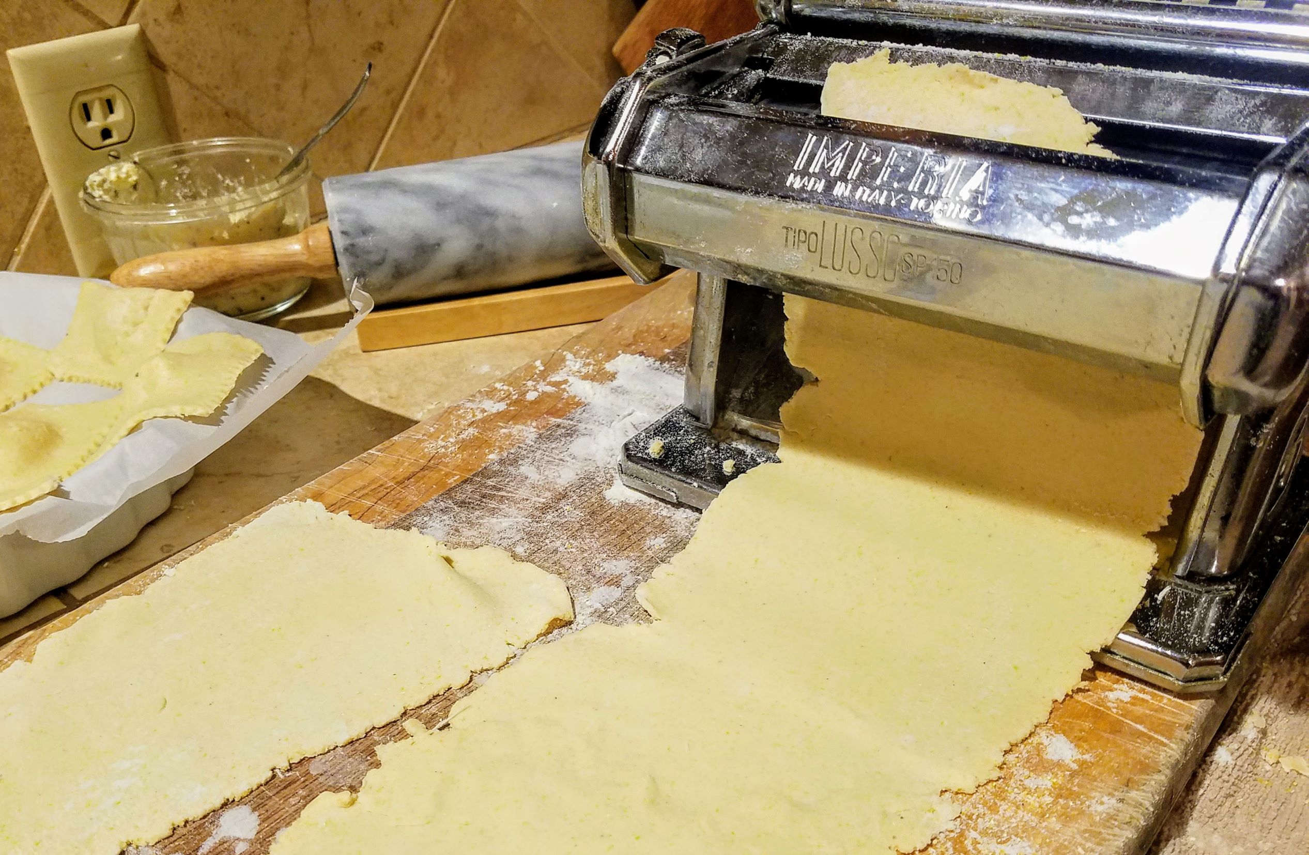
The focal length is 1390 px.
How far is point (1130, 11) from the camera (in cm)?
50.7
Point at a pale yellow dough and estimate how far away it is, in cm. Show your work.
Position in the image: (956, 102)
Edges: (828, 81), (1097, 128)
Size in pixels = √((1097 - 828)² + (128 - 81)²) = 273 px
Actual size ≈ 10.2 cm
Distance from the camera = focal length × actual size / size in pixels = 1390 × 10.2 / 273 = 51.9 cm
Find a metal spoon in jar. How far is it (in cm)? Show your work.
Position in the image: (326, 126)
Edges: (278, 180), (372, 63)
Size in pixels = √((372 - 278)² + (180 - 63)²) = 150 px
Actual size ≈ 8.2 cm
Distance from the camera = focal length × actual size / size in pixels = 1390 × 8.2 / 150 = 76.0 cm
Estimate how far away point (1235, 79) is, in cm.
49.5
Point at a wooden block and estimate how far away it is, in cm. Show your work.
Position in the image: (497, 313)
Edges: (359, 334), (652, 287)
Size in pixels = √((652 - 359)² + (334 - 287)²) = 297 px
Actual size ≈ 16.2 cm
Distance from the camera = focal length × actual size / size in pixels = 1390 × 16.2 / 297 = 75.8 cm
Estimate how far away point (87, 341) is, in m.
0.675
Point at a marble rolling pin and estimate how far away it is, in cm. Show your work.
Position in the image: (416, 232)
Edges: (110, 279), (578, 208)
Size in pixels = √((578 - 110)² + (279 - 208)²) = 473 px
Actual size ≈ 24.9 cm
Distance from the camera = focal length × actual size / size in pixels = 1390 × 24.9 / 473 = 73.2 cm
